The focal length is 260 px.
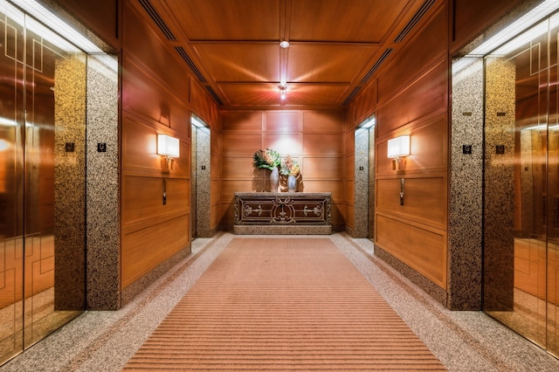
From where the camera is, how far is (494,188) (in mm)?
2494

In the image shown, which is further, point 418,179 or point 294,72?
point 294,72

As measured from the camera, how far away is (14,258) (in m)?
1.92

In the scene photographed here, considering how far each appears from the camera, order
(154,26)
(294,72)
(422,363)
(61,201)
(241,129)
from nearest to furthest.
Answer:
(422,363), (61,201), (154,26), (294,72), (241,129)

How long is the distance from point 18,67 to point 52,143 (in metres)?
0.62

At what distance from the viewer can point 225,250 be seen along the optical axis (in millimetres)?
4762

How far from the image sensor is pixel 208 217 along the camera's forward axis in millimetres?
5770

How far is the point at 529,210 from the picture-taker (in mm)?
2260

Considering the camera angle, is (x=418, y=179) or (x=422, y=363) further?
(x=418, y=179)

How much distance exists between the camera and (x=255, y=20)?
9.80 ft

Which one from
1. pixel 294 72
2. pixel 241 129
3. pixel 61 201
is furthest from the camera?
pixel 241 129

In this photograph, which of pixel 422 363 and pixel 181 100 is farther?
pixel 181 100

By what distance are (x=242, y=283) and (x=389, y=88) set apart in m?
3.41

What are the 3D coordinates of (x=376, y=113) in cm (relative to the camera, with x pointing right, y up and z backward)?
(162, 121, -442)

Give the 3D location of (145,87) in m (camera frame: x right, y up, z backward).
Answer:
(-1.52, 1.11, -2.99)

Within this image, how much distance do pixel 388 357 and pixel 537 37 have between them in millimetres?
2728

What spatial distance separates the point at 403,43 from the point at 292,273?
3.32m

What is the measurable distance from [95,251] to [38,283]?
0.45m

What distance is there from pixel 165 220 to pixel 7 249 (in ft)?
5.59

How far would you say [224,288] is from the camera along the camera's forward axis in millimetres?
3025

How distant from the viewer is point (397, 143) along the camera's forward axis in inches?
136

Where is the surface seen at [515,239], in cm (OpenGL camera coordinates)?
(213, -48, -238)

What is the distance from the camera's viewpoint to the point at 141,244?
2943 mm
